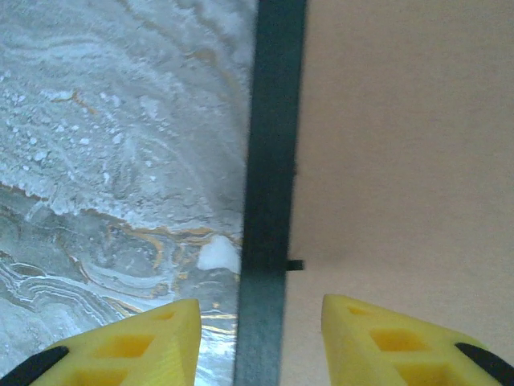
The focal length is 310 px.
Gripper-to-black bar at (281, 18) alignment offset, please. [cm] right: 0.9cm, then up: 8.3cm
Determine if the end effector, advanced 14cm along its pointing direction, would still be short of the black bar at (281, 18). no
